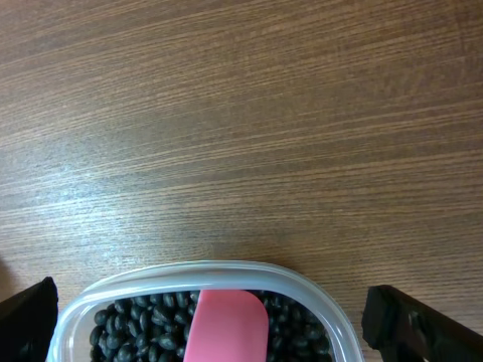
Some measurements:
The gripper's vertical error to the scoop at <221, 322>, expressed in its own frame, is 5.1 cm down.
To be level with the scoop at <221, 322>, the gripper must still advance 3.8 cm.
